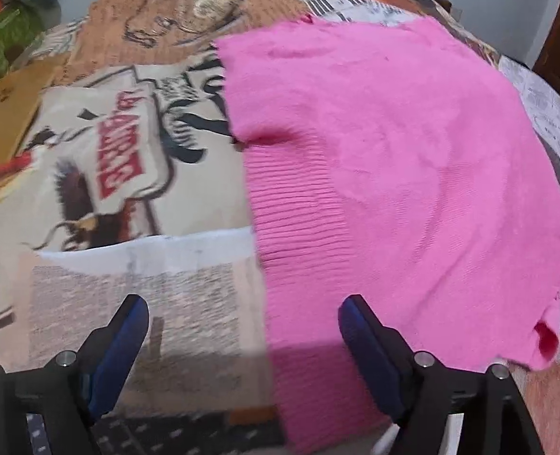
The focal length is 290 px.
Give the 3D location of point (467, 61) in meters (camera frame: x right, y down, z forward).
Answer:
(0.211, -0.176, 0.234)

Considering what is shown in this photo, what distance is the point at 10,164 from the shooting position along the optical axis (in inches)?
8.03

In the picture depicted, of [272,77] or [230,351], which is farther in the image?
[272,77]

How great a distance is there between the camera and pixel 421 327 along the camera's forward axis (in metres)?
0.119

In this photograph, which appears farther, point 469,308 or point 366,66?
point 366,66

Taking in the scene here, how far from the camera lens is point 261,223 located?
158 millimetres

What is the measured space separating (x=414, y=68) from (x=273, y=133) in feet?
0.484

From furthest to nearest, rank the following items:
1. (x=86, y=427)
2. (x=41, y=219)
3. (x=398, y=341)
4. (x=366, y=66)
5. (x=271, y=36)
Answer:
(x=271, y=36) → (x=366, y=66) → (x=41, y=219) → (x=398, y=341) → (x=86, y=427)

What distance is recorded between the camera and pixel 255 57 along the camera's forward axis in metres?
0.250

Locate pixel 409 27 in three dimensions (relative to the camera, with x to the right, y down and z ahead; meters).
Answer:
(0.169, -0.241, 0.274)

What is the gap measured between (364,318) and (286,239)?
0.218 feet

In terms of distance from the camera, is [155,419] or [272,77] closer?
[155,419]

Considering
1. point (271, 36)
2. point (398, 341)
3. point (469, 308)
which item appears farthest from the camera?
point (271, 36)

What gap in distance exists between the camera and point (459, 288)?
0.421 ft

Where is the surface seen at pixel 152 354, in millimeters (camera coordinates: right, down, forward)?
(-61, 64, 126)

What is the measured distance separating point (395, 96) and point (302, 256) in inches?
5.76

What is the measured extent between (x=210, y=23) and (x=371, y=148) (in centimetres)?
38.4

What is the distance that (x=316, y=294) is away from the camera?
0.135 m

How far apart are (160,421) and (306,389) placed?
0.066 m

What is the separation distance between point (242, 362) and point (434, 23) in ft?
1.364

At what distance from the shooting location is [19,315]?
0.455ft

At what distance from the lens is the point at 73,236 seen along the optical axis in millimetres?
169

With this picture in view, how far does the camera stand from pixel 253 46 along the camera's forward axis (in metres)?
0.261
